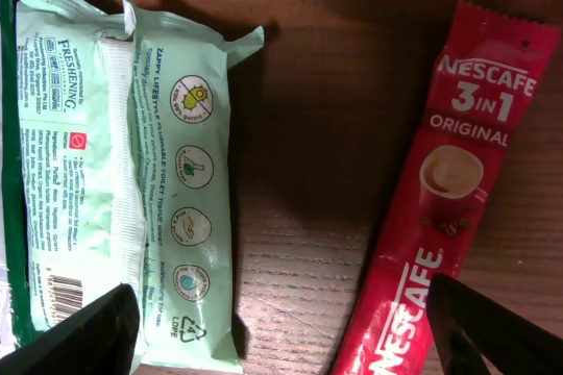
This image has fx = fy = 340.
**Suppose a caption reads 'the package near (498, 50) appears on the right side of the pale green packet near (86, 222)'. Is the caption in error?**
no

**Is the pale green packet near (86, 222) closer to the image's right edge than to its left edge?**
no

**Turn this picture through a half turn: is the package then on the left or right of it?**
left

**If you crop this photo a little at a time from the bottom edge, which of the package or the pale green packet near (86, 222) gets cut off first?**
the pale green packet

